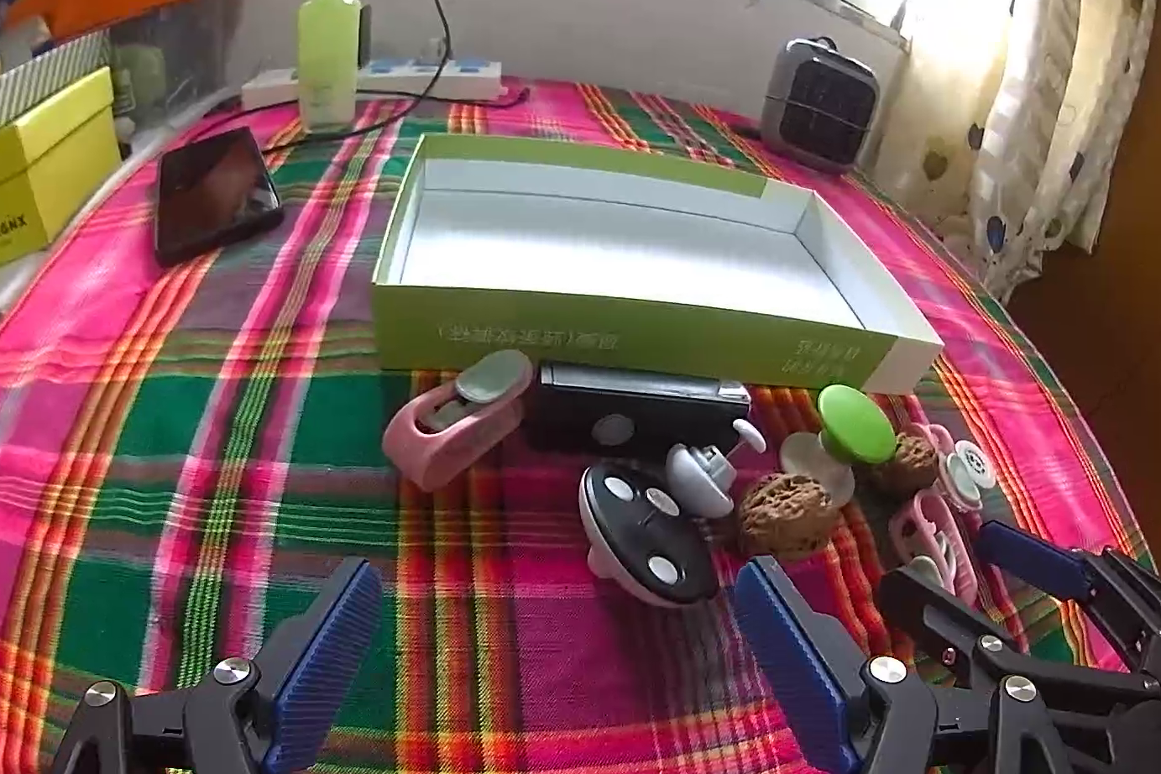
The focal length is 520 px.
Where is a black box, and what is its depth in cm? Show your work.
Position in the image: (635, 409)
Edge pixels: (523, 404), (734, 429)
Span in pixels = √((734 − 523)² + (429 − 404)²) = 212 px
Actual span ≈ 6.6 cm
Depth = focal length × actual span ÷ span in pixels = 520 × 6.6 ÷ 212 = 16.2 cm
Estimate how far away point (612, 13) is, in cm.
49.7
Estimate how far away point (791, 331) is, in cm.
17.5
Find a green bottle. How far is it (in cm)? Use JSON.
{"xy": [328, 39], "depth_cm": 26.7}
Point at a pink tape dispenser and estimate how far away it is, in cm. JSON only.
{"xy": [454, 417], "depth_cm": 14.3}
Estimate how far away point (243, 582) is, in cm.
11.9
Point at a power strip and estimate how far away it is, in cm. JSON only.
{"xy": [425, 77], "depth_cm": 37.8}
